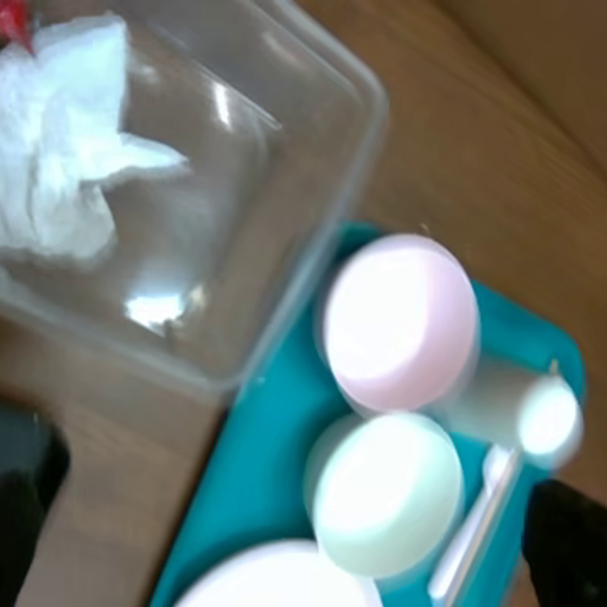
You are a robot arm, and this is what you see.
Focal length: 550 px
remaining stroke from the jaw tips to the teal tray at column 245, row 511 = 21.5 centimetres
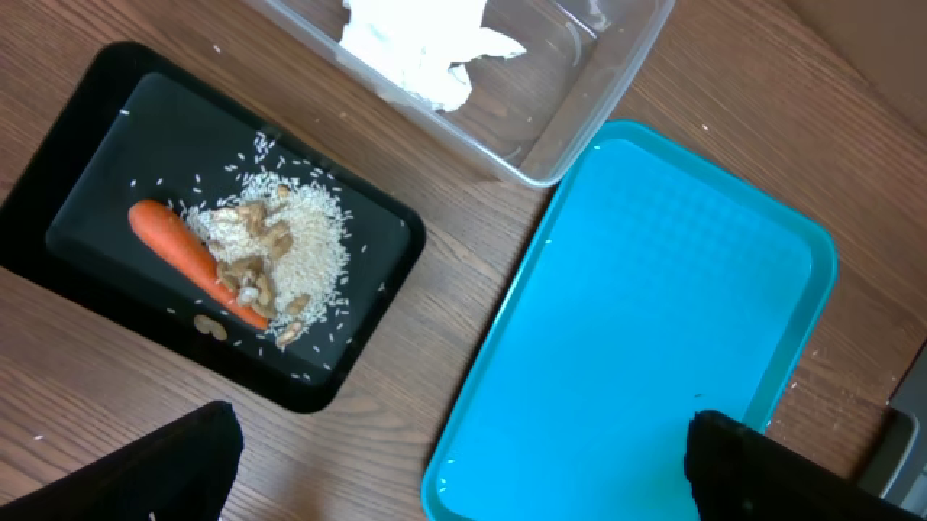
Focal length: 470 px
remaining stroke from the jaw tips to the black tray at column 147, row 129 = 30.6 centimetres
